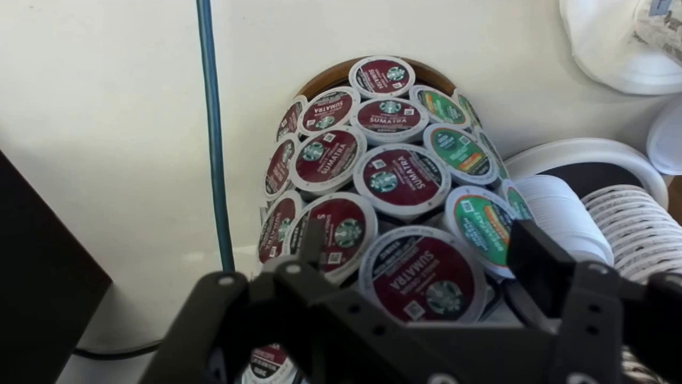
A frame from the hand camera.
[request] Guess how far the dark red pod at pixel (x=423, y=280) is from the lens. Measure in inches.
[reply] 6.3 inches.
[request] So how far away from us is pixel (x=618, y=29) in this picture (inches)?
[reply] 12.9 inches.
[request] From the camera's point of view, is pixel (x=627, y=300) or pixel (x=603, y=210) farther away?
[reply] Pixel (x=603, y=210).
